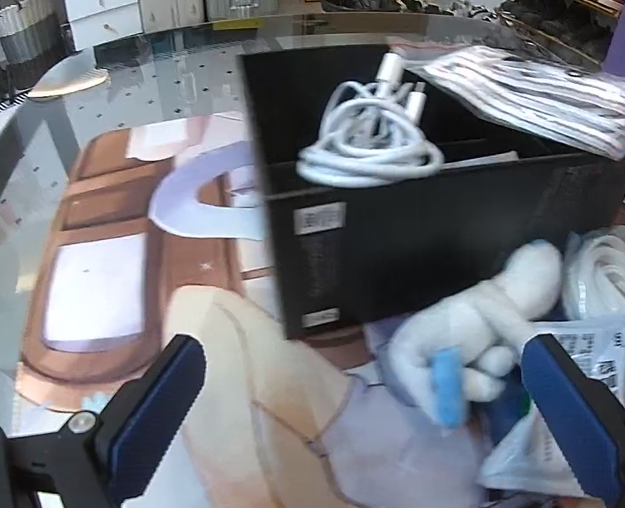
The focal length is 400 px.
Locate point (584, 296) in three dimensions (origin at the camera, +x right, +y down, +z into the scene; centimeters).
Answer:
(12.1, 2.2, 14.6)

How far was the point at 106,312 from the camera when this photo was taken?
0.167 m

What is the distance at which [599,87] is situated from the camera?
10.9 centimetres

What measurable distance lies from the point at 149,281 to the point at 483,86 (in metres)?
0.176

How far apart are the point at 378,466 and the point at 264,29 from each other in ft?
1.623

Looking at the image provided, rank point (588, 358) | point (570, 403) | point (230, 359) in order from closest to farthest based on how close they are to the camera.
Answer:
point (570, 403) → point (588, 358) → point (230, 359)

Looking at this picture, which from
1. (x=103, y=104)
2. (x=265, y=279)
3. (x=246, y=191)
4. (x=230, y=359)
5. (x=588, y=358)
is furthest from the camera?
(x=103, y=104)

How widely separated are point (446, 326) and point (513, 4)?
6.144ft

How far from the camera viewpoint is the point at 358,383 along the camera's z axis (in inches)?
5.80

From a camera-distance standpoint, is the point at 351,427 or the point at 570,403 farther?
the point at 351,427

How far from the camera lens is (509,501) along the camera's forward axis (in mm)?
110

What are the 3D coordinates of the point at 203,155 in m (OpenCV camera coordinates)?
(-0.072, -0.062, 0.244)

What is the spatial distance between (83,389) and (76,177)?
0.157 metres

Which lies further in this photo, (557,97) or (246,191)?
(246,191)

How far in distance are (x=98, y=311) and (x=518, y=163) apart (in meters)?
0.187

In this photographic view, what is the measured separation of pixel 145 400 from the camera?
0.079m

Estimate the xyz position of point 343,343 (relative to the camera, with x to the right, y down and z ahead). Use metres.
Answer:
(0.012, 0.037, 0.159)

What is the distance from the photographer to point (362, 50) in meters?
0.188

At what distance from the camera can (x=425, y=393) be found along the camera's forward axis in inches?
4.73

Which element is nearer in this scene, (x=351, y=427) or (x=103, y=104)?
(x=351, y=427)

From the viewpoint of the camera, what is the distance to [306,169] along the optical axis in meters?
0.110

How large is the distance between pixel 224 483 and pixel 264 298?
8.2 centimetres

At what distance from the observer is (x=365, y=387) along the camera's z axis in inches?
5.75
